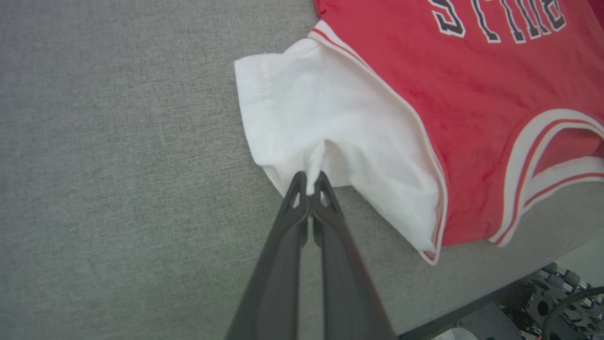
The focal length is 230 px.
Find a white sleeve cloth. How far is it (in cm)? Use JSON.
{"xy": [328, 124], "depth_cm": 13.0}
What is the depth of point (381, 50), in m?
0.14
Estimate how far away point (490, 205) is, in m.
0.14
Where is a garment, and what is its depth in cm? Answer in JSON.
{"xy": [487, 66], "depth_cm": 15.8}
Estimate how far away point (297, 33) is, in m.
0.14
